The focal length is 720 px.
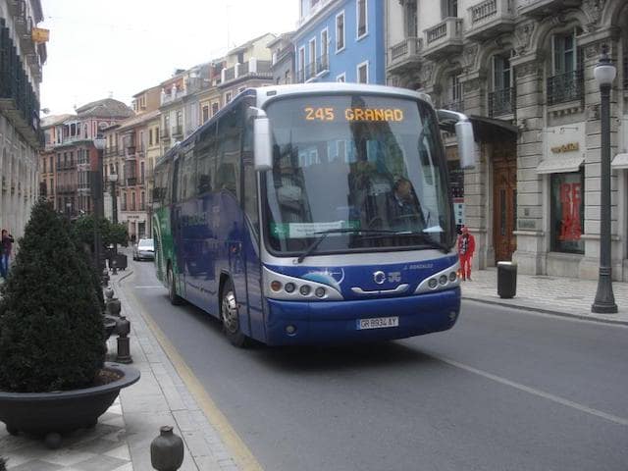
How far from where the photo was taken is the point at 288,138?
8.00 meters

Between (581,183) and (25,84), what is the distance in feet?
82.6

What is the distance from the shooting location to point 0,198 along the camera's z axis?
28.5 metres

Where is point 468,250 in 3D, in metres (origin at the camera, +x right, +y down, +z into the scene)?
(4.55, 0.45, 21.33)

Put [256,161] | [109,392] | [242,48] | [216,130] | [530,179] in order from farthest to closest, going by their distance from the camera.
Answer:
[242,48]
[530,179]
[216,130]
[256,161]
[109,392]

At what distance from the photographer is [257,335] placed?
8.48m

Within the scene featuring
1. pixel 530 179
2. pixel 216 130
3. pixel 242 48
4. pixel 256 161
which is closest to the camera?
pixel 256 161

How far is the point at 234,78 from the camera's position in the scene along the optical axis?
6066cm

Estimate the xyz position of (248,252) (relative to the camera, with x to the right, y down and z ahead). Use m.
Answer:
(-0.77, 0.20, 8.54)

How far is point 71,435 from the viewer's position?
546cm

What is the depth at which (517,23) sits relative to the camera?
22781 mm

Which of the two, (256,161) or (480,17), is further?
(480,17)

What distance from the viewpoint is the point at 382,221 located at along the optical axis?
8016 millimetres

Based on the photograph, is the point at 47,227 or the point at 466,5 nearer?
the point at 47,227

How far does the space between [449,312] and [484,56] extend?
18381 mm

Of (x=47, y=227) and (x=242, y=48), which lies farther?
(x=242, y=48)

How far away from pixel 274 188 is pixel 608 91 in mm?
8019

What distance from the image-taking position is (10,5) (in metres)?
30.8

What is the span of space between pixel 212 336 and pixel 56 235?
603 centimetres

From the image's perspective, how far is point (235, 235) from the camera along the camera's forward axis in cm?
922

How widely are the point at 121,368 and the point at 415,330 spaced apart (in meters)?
3.53

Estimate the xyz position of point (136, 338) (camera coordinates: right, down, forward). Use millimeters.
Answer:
(-2684, 1554, 10984)

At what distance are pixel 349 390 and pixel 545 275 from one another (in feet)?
52.6
